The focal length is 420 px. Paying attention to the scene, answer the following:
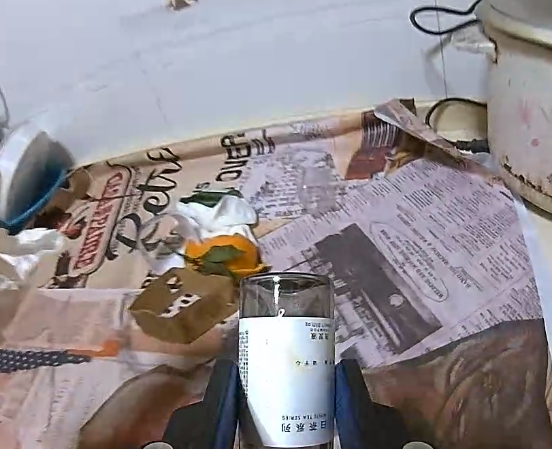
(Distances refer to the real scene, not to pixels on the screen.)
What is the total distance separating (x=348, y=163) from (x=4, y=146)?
544mm

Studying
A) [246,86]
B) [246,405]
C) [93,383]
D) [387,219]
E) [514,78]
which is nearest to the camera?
[246,405]

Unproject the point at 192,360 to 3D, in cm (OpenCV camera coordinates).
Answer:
(-7.8, 12.4, 37.0)

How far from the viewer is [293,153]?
23.90 inches

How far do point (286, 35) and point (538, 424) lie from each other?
52.8 centimetres

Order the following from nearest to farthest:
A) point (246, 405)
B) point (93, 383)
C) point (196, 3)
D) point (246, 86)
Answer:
1. point (246, 405)
2. point (93, 383)
3. point (196, 3)
4. point (246, 86)

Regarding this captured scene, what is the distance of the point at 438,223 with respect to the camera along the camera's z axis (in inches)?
16.56

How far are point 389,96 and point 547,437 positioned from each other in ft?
1.547

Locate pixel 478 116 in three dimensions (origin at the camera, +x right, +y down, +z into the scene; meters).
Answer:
(0.277, -0.156, 0.523)

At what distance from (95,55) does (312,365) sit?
2.133 feet

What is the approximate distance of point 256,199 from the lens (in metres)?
0.540

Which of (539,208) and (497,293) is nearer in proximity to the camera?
(497,293)

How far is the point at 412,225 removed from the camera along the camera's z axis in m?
0.428

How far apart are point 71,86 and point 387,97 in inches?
20.25

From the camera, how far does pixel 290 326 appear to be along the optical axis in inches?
4.19

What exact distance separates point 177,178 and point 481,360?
1.679ft

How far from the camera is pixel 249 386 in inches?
4.16

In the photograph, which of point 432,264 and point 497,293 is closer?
point 497,293

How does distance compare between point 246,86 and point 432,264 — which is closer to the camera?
point 432,264

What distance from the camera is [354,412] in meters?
0.088

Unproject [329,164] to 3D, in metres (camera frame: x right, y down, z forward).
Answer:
(0.071, -0.081, 0.559)

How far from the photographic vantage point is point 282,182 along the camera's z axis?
0.558 metres

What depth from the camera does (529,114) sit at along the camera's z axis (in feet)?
1.081
